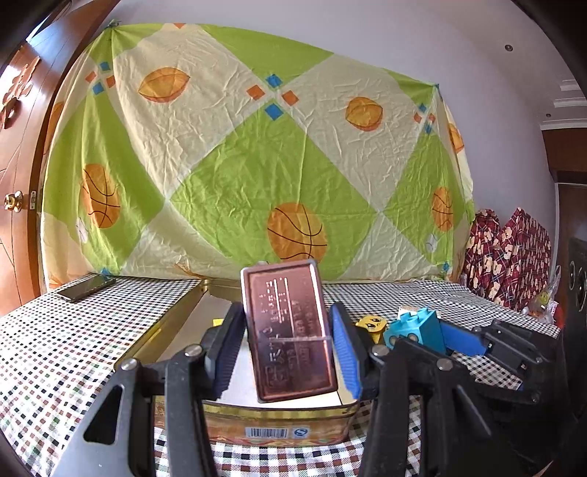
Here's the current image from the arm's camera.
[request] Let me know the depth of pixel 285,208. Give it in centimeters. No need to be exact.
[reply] 52 cm.
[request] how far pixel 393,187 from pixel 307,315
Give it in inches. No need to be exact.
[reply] 24 in.
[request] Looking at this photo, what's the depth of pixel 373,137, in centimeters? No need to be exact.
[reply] 55 cm.
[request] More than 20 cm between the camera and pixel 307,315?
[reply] No.
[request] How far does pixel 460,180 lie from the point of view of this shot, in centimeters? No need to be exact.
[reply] 67 cm.
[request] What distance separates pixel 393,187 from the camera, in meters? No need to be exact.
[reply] 0.59 m.
